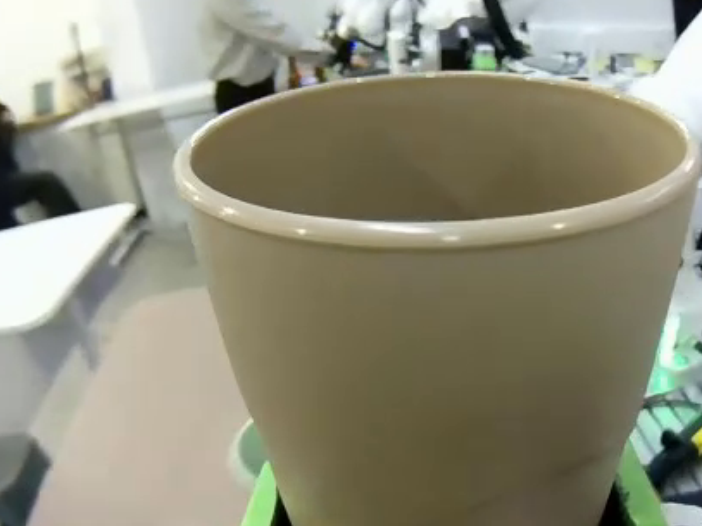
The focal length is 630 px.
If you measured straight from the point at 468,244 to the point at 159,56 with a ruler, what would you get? Around 12.8 ft
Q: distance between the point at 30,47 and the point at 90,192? Around 3.7 ft
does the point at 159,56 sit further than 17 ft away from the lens No
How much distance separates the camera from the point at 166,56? Around 11.9 ft
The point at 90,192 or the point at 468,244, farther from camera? The point at 90,192
